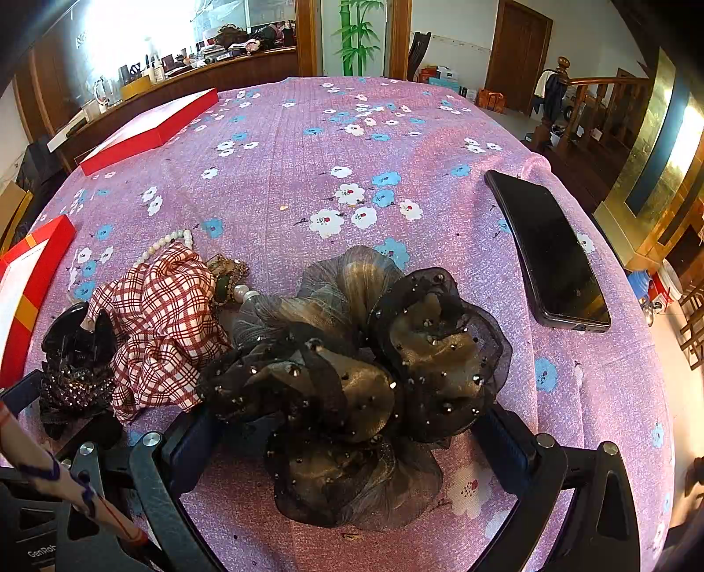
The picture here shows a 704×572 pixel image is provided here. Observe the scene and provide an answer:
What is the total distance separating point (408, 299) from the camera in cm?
8.3

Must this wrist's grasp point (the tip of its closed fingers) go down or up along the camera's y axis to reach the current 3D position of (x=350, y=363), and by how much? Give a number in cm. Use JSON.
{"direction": "up", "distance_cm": 2.1}

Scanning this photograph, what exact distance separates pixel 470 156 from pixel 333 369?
0.271 m

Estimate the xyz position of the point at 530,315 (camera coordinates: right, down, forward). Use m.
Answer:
(0.107, 0.007, 0.131)

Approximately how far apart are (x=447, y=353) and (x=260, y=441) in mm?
84

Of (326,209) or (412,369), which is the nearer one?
(412,369)

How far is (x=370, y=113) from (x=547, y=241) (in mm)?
281

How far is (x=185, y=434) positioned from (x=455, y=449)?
0.104 m

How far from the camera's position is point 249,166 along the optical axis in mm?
219

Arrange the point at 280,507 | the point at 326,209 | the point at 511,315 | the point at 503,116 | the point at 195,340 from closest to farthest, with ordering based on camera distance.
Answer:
the point at 280,507, the point at 195,340, the point at 511,315, the point at 326,209, the point at 503,116

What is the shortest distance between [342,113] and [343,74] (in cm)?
60.0

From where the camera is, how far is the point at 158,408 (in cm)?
10.4

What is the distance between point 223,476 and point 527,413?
0.138 metres

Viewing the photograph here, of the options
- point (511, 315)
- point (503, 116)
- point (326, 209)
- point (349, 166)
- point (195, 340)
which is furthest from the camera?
point (503, 116)

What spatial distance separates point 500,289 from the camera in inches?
5.36

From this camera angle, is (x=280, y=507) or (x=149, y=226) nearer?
(x=280, y=507)

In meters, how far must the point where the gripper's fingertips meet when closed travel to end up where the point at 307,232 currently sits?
0.093

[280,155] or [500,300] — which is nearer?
[500,300]

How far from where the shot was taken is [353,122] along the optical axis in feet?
0.897

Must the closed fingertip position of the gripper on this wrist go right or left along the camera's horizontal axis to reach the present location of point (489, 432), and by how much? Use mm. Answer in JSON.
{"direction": "right", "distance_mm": 50}

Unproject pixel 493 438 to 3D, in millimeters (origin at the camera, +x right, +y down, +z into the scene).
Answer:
(51, 47, 76)

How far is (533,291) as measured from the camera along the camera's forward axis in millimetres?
133

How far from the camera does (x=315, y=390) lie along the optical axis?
6.6 centimetres

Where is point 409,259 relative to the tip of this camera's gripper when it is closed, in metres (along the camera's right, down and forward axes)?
(0.035, -0.062, 0.024)

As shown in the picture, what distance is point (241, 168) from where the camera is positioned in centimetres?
21.8

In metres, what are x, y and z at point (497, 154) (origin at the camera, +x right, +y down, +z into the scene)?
(0.170, -0.168, 0.236)

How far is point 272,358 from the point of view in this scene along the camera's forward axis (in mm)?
73
